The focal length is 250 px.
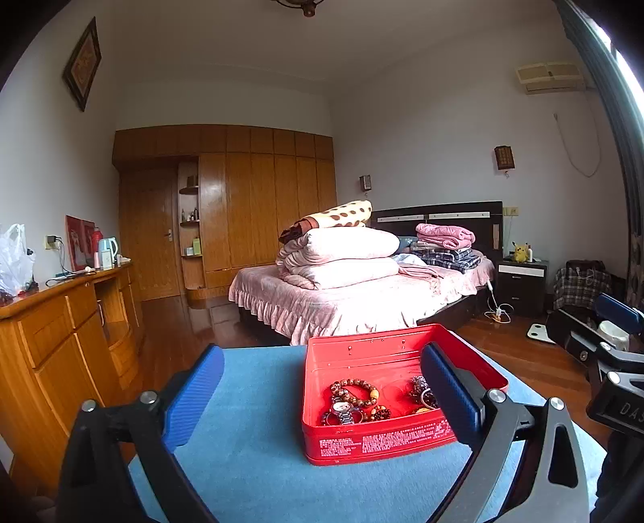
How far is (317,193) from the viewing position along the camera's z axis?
3.971 metres

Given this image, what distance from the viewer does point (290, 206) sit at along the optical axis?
12.256ft

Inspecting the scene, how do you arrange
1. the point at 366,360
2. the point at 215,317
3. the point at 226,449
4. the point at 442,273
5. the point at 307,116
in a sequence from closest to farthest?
the point at 226,449
the point at 366,360
the point at 442,273
the point at 215,317
the point at 307,116

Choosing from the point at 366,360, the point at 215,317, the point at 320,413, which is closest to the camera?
the point at 320,413

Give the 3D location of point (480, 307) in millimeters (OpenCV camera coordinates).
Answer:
(1353, 286, 1796)

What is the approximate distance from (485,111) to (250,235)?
346.3 cm

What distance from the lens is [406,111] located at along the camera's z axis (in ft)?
8.751

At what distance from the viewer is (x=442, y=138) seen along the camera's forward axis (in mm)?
2350

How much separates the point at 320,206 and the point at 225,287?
1999 millimetres

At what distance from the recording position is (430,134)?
2474mm

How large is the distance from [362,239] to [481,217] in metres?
1.648

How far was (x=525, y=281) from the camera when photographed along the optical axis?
1557 millimetres

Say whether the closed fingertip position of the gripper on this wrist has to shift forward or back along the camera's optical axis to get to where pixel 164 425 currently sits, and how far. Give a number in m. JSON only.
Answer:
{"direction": "back", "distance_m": 0.072}

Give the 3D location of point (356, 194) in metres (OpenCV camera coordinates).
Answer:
(0.537, -1.262, 3.740)

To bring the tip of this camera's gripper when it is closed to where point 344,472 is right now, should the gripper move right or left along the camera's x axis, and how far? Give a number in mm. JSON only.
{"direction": "right", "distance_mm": 24}

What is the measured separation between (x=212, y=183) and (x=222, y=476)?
3533mm

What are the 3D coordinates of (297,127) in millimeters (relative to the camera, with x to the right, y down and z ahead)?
(-418, -2483, 3659)

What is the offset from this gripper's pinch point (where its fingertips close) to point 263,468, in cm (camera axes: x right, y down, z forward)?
(-6.6, 18.3, 7.8)

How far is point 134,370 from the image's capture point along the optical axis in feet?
3.823

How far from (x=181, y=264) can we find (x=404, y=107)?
3.930 m

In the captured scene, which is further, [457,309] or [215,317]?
[215,317]

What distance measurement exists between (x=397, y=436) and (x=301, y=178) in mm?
3991

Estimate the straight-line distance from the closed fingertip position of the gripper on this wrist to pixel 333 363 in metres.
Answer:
0.329

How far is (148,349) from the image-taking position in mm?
1603

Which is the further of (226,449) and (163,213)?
(163,213)

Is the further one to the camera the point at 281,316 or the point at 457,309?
the point at 457,309

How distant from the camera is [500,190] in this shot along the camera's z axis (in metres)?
1.911
